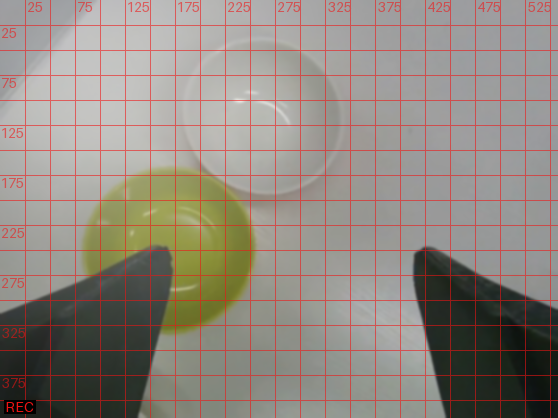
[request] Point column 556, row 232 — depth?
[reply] 395 millimetres
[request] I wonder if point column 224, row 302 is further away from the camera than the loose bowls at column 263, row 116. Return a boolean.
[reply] false
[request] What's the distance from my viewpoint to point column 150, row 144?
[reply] 352 millimetres
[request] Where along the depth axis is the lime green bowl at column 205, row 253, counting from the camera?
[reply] 340 millimetres
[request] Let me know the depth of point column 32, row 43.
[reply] 351 millimetres
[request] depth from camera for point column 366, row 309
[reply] 362 millimetres
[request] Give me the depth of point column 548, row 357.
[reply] 65 millimetres
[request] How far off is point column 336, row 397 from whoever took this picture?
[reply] 350 millimetres
